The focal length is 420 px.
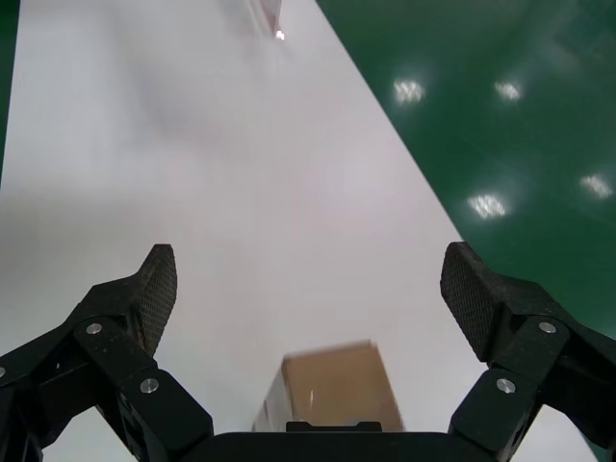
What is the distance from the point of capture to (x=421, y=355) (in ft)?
1.540

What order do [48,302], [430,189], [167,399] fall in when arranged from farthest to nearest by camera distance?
[430,189]
[48,302]
[167,399]

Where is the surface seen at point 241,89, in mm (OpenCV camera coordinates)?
(-111, -233, 687)

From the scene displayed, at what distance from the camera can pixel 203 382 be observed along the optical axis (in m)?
0.418

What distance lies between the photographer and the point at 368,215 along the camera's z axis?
57.3cm

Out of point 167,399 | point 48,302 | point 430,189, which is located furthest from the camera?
point 430,189

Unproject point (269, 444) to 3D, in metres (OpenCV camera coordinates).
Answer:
(-0.006, 0.034, 0.066)

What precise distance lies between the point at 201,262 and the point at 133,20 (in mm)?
533

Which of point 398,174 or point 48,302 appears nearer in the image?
point 48,302

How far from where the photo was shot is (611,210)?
0.650 metres

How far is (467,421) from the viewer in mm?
74

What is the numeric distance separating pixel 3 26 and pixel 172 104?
1.175 feet

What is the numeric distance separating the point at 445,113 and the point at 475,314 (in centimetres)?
66.9

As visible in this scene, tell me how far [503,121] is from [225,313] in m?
0.580

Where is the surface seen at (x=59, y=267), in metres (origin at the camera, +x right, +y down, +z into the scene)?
(-0.285, 0.041, 0.463)

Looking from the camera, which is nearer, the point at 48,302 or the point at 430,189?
the point at 48,302

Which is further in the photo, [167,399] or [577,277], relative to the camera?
[577,277]

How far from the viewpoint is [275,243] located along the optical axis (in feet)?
1.725

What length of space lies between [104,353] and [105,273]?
0.425 metres

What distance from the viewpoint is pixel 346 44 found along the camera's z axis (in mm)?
807

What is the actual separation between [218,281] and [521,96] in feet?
2.158

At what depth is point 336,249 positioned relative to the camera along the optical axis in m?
0.534

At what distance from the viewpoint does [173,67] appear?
0.692m
